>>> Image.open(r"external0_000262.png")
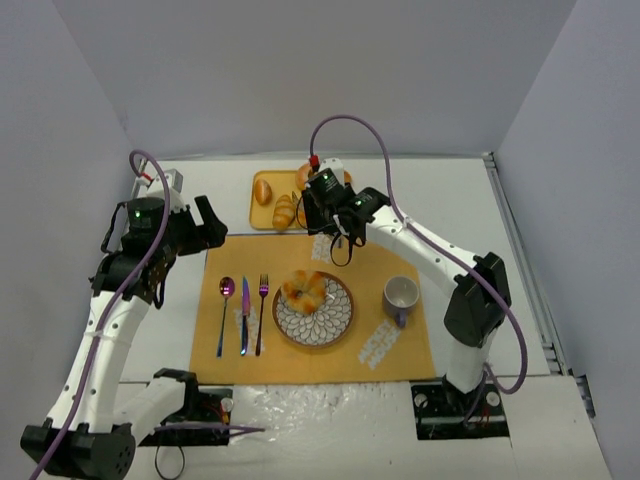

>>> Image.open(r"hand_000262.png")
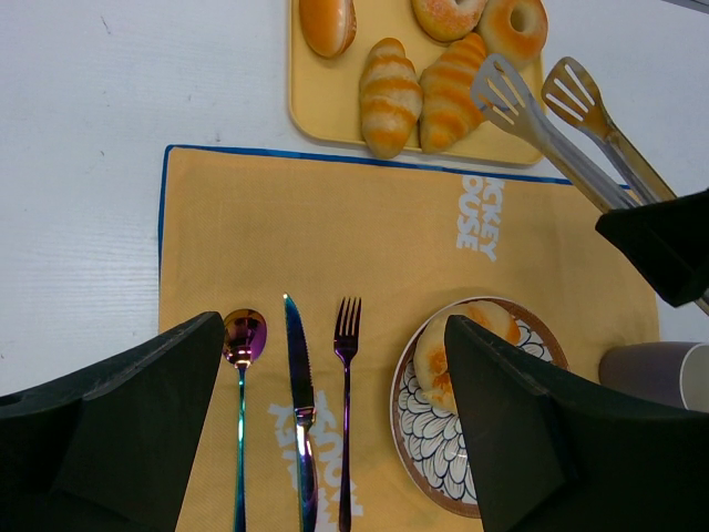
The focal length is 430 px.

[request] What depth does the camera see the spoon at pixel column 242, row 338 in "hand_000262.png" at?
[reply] 359 millimetres
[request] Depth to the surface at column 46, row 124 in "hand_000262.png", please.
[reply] 348 millimetres
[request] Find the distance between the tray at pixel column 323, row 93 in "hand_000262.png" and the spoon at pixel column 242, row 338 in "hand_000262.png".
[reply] 248 millimetres
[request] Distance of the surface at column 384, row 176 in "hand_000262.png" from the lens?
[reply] 437 millimetres
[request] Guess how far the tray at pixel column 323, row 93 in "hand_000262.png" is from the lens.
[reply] 425 millimetres
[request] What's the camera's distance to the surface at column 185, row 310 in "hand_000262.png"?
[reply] 363 millimetres
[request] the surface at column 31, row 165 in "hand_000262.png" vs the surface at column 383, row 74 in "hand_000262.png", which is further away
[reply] The surface at column 383, row 74 in "hand_000262.png"
